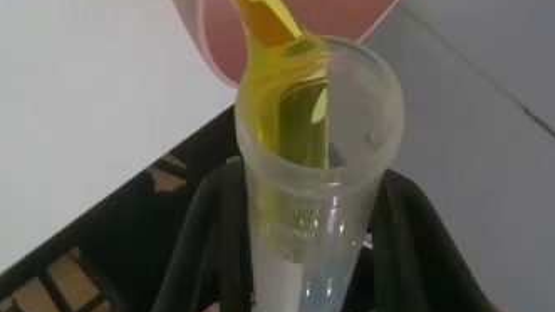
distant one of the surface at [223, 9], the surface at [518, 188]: the surface at [518, 188]
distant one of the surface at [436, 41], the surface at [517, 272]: the surface at [517, 272]
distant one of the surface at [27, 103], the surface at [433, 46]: the surface at [433, 46]
